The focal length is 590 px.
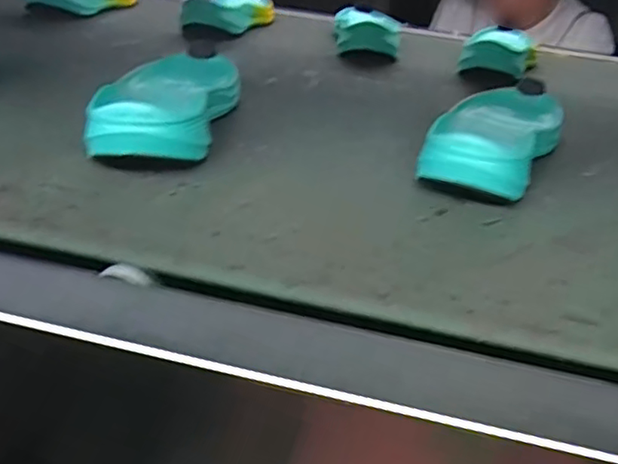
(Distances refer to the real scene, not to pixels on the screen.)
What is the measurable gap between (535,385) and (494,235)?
13.8cm

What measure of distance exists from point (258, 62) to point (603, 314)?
510 mm

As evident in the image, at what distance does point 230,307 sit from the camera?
26.7 centimetres

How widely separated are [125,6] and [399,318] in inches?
31.10

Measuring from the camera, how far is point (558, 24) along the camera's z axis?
1.32 metres

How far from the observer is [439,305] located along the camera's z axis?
278mm

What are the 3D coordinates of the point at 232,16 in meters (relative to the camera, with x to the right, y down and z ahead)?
(-0.093, -0.267, 0.758)

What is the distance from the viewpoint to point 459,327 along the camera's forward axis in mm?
264

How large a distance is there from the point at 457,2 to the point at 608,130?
99.1 cm

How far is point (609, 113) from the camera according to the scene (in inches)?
22.80

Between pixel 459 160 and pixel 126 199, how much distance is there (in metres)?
0.20

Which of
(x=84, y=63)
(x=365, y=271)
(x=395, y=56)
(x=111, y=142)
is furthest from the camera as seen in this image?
(x=395, y=56)

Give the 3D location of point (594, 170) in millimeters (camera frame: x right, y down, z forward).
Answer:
(226, -49, 448)

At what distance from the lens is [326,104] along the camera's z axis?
0.56m

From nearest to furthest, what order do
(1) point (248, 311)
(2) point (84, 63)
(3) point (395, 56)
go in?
(1) point (248, 311) → (2) point (84, 63) → (3) point (395, 56)

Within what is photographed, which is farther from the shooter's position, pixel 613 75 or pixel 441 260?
pixel 613 75

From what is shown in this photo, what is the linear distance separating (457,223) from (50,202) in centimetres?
23.5

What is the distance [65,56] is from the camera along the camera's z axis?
2.055 feet

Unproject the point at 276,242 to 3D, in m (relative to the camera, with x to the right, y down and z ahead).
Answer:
(-0.016, 0.006, 0.320)

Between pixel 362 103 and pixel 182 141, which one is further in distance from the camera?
pixel 362 103

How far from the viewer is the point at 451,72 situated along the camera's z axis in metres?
0.70

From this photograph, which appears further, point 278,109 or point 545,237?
point 278,109

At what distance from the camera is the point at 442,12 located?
1429mm
